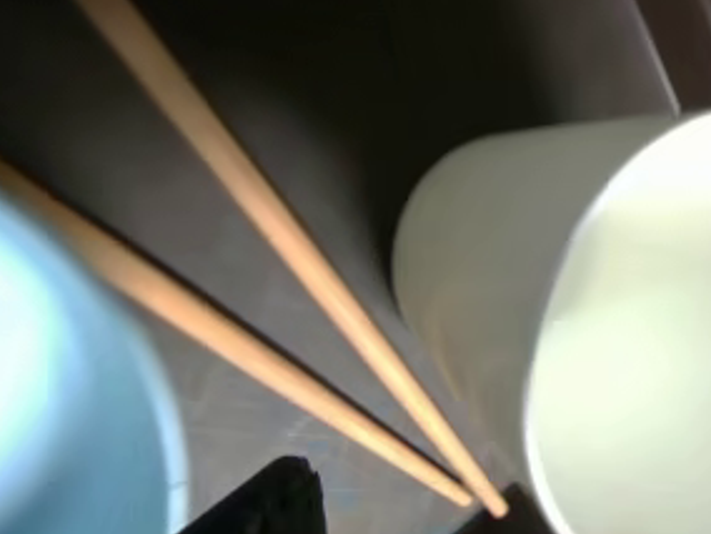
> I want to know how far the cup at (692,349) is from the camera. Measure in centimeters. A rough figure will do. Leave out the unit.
16
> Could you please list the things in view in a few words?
Two cups, two chopsticks, black gripper tips
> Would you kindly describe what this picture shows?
Two wooden chopsticks lie on a dark grey surface between a light blue cup and a whitish cup, with black gripper tips at the bottom edge.
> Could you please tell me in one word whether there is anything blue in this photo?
Yes
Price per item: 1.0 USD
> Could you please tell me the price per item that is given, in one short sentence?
The price per item is 1.0 USD.
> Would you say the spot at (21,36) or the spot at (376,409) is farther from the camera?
spot at (376,409)
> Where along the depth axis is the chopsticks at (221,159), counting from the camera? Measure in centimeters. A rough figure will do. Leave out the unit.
17
